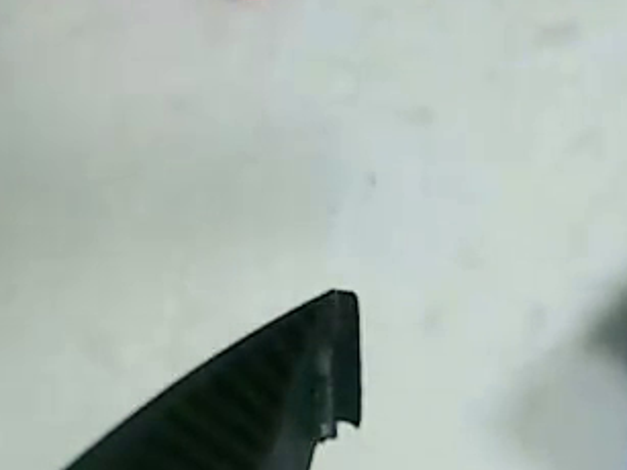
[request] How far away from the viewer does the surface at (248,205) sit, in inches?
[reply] 7.4 in
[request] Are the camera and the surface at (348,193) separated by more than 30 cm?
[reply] No
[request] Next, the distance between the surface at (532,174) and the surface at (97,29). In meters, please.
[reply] 0.088 m
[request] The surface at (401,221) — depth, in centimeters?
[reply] 18.7 cm
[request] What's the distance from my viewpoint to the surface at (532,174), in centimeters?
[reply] 18.2 cm
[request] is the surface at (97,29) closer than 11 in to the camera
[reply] Yes
